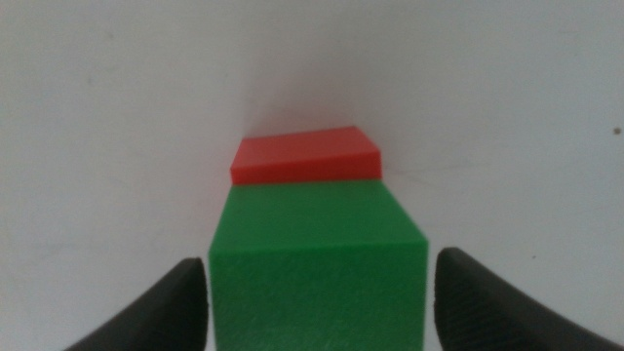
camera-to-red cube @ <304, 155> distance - 16.0 centimetres
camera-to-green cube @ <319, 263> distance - 9.6 centimetres
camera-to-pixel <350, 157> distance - 16.2 centimetres
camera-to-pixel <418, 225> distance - 20.5 centimetres
